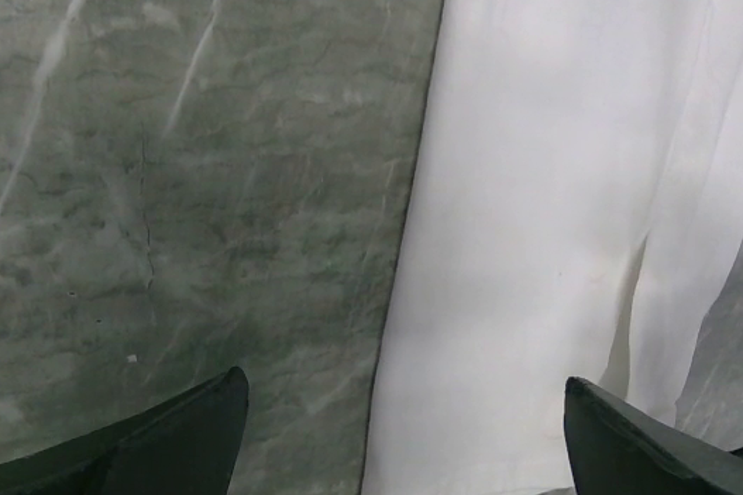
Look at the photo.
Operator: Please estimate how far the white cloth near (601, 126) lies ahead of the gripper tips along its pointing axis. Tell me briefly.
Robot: That'd be 14.9cm.
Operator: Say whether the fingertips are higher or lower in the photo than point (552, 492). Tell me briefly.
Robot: The fingertips are higher in the photo.
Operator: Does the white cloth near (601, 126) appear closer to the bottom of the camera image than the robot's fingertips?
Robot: No.
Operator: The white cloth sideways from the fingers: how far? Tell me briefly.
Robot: Should be 8.5cm to the right.
